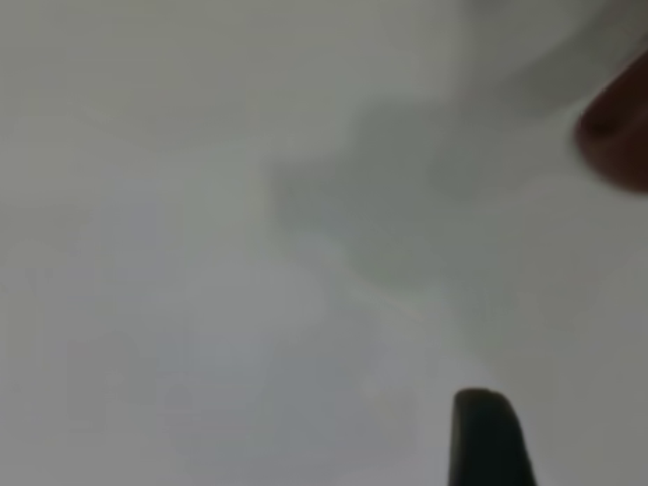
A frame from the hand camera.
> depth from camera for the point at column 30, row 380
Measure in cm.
31.5cm
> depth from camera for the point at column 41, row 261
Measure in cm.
30.0cm
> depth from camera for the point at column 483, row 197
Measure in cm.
26.2cm
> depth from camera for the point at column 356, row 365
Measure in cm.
28.8cm
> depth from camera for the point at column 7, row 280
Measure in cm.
30.4cm
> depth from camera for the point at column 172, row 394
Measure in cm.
30.6cm
